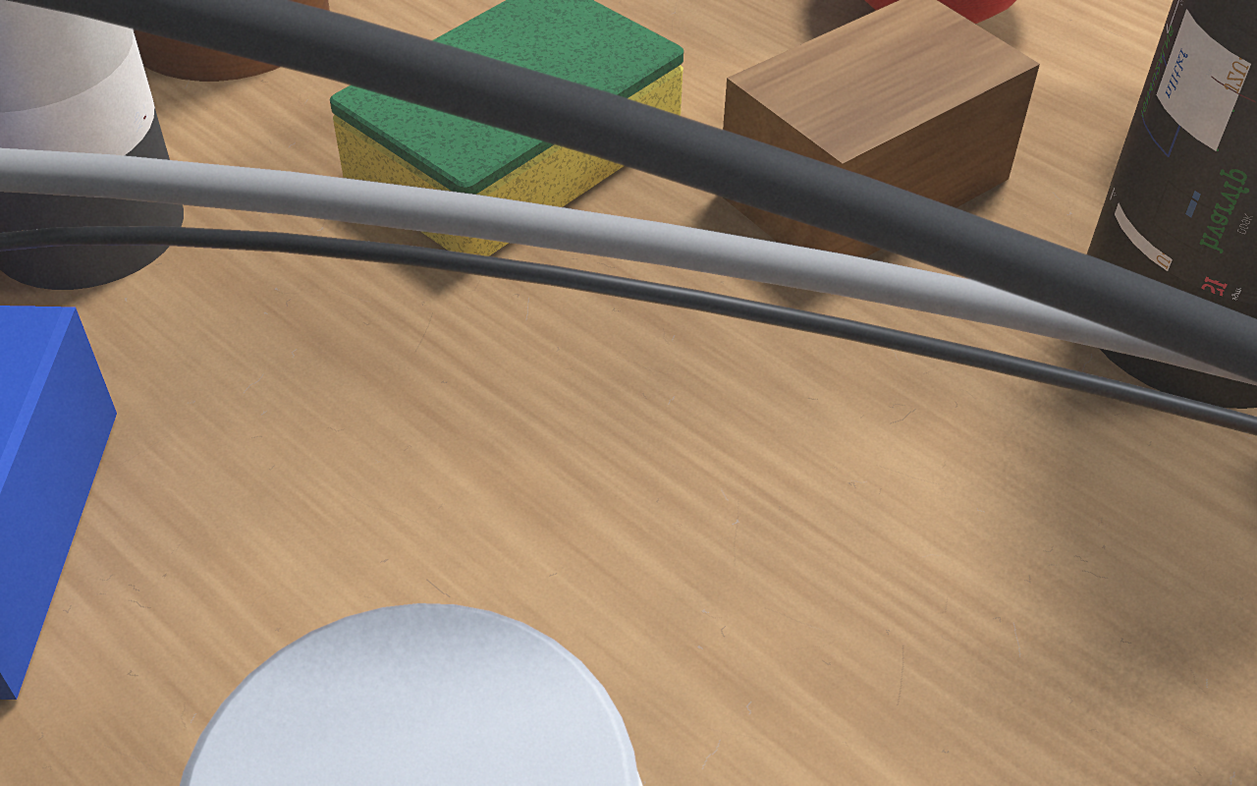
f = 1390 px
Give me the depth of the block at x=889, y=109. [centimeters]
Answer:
41.4
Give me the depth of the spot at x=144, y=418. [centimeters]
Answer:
38.8
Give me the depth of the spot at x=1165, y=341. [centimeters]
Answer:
19.9
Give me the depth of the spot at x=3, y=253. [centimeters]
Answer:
41.8
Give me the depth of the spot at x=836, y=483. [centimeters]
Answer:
37.6
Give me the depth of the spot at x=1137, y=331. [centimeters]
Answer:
19.8
